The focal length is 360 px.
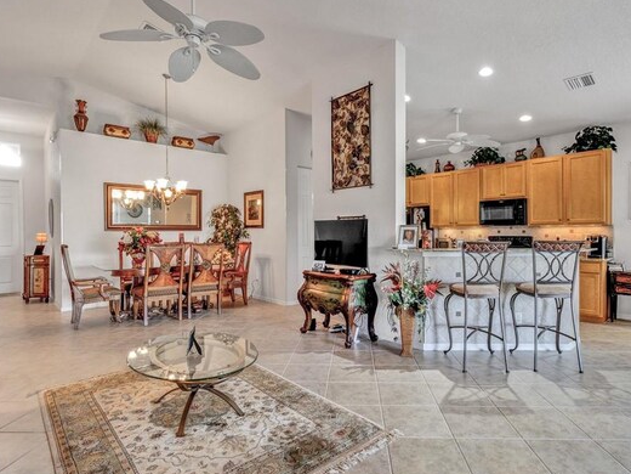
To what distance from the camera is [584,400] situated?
7.97 feet

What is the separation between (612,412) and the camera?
224 centimetres

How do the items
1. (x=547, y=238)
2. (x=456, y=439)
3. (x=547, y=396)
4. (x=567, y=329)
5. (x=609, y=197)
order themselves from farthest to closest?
(x=547, y=238)
(x=609, y=197)
(x=567, y=329)
(x=547, y=396)
(x=456, y=439)

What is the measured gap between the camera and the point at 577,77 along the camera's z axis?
3919mm

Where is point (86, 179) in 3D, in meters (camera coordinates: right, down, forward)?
(-3.82, -0.96, 6.31)

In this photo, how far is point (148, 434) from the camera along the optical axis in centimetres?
221

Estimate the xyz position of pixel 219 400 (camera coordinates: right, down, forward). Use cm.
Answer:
(-70, 119, 263)

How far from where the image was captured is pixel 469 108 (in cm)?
507

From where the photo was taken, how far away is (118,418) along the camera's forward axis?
242cm

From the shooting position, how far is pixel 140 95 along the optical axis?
21.6ft

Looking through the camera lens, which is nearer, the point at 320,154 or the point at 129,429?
the point at 129,429

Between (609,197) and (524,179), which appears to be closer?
(609,197)

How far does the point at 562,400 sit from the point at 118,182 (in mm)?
7029

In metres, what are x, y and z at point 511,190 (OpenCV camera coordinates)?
(3.37, -0.80, 5.89)

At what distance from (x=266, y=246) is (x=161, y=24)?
3604 mm

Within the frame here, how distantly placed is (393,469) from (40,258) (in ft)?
24.3

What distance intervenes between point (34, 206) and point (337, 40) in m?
7.22

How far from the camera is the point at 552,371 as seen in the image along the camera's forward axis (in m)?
2.98

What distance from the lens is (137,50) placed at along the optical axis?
17.0 feet

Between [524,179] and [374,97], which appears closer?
[374,97]

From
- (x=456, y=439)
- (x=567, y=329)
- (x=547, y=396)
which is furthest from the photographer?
(x=567, y=329)

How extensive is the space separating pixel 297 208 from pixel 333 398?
4088 mm

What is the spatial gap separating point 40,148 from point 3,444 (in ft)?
24.6
